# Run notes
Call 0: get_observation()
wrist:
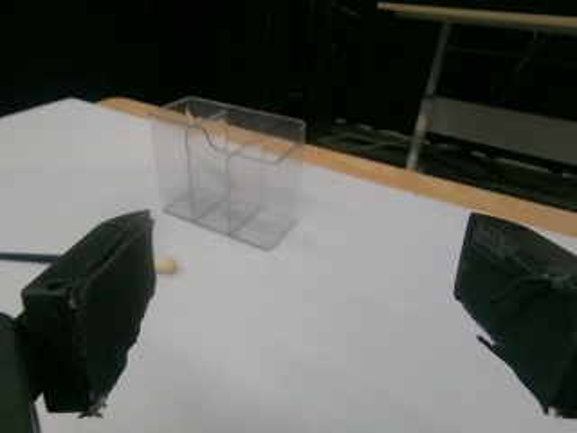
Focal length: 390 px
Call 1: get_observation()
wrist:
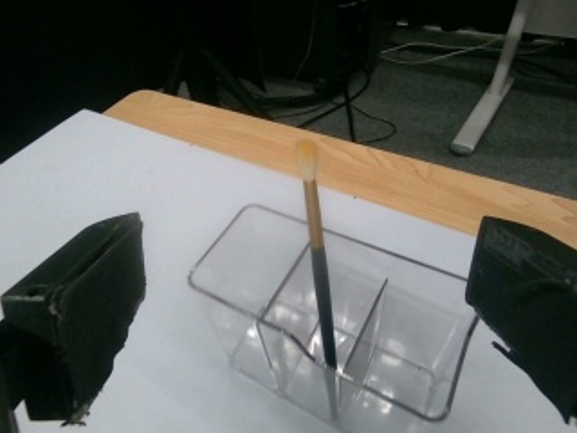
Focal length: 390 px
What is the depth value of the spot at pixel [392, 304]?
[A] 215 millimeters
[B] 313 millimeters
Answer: A
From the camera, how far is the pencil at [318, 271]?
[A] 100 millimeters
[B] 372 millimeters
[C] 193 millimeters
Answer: C
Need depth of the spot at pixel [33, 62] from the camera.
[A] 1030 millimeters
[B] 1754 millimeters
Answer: A
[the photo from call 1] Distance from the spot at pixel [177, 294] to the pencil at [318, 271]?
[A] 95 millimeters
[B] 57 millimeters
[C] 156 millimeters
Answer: C
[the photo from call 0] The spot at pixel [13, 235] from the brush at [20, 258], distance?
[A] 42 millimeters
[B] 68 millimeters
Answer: A
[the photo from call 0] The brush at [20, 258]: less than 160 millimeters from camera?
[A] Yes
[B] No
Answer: B
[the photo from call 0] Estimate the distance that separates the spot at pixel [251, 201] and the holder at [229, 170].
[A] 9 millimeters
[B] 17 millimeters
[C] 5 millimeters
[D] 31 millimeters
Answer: D
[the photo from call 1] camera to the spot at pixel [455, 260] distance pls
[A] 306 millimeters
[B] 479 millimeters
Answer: A
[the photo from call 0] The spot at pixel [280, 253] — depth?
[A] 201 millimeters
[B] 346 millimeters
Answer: B
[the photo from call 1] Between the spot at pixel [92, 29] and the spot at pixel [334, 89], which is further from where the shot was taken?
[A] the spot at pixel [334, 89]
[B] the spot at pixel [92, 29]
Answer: A
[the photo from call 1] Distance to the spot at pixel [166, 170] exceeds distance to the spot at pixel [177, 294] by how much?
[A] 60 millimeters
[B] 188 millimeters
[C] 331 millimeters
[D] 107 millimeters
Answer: D
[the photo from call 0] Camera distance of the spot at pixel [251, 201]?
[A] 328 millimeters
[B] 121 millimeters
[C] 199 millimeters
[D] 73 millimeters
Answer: A
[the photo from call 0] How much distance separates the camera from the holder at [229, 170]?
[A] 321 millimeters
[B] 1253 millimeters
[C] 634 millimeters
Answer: A
